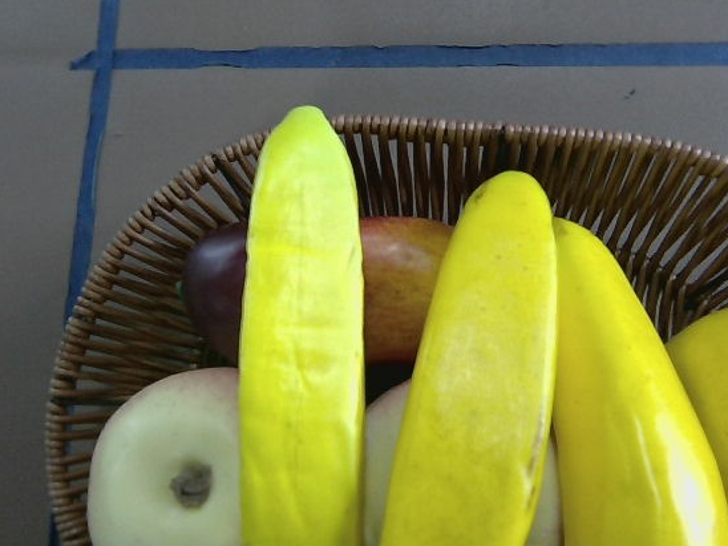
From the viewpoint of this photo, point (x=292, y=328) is 16.4 cm away.
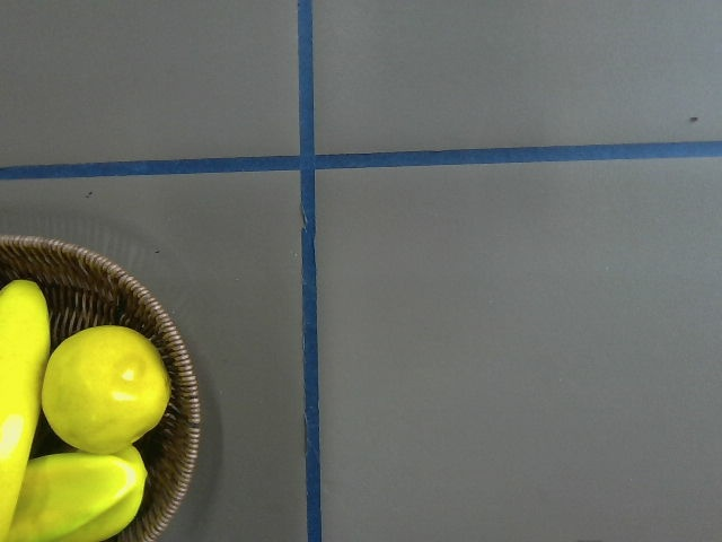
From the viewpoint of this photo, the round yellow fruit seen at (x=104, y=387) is 30.2 cm away.
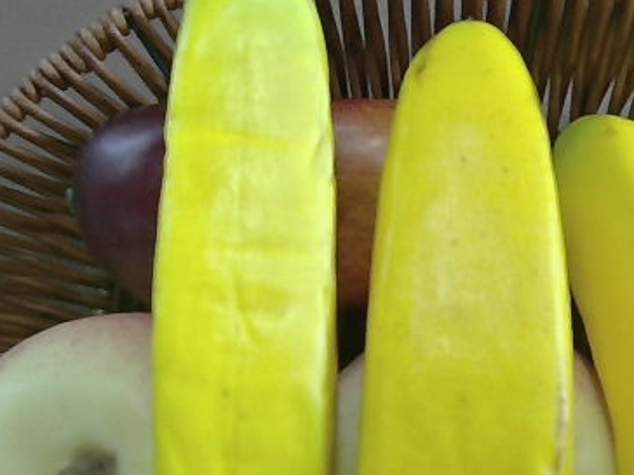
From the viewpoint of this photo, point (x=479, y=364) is 12.2 cm away.
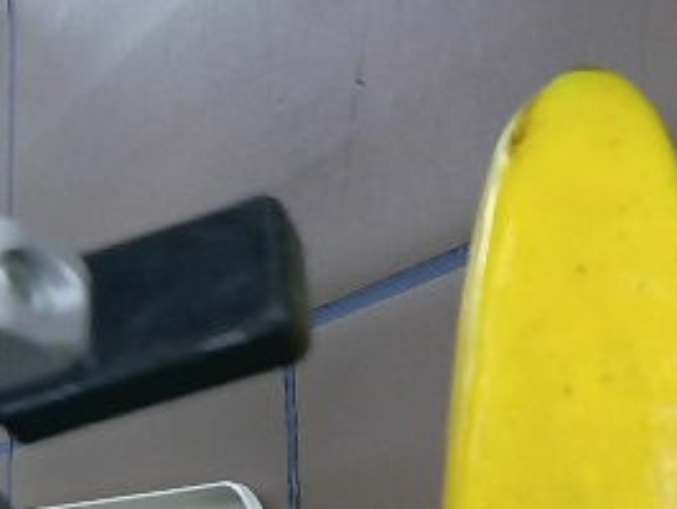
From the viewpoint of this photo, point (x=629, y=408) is 12.4 cm away.
